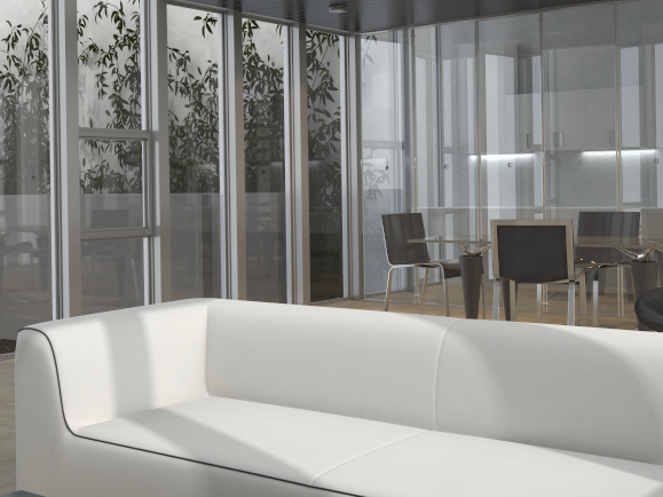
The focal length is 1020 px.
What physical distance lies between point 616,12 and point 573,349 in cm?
619

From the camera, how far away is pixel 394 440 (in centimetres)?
317

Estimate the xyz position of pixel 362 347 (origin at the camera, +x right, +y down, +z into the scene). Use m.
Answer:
(0.11, 0.34, 3.53)

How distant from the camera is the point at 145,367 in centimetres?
371

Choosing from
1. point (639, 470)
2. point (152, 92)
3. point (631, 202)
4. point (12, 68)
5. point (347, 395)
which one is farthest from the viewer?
point (631, 202)

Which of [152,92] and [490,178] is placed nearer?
[152,92]

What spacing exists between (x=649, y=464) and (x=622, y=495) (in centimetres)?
33

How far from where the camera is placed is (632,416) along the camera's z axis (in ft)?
9.67

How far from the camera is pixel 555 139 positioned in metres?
8.94

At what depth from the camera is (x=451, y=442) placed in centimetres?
312

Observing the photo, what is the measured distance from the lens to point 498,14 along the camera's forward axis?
30.1ft

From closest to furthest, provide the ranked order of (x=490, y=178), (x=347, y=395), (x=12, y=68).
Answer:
1. (x=347, y=395)
2. (x=12, y=68)
3. (x=490, y=178)

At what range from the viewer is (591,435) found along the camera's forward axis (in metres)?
3.02

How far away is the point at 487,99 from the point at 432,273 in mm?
1736

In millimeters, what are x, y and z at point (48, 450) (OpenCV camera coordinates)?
(-949, 676, 3435)

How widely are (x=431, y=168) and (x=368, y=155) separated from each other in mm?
767

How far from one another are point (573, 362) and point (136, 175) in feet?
18.0

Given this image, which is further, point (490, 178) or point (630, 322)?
point (490, 178)

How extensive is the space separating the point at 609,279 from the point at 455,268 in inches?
64.8

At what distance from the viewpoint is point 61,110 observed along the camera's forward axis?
23.9 feet

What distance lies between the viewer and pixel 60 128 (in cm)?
731

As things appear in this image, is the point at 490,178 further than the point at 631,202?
Yes

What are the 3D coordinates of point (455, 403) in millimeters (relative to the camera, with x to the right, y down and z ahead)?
(395, 494, 3292)
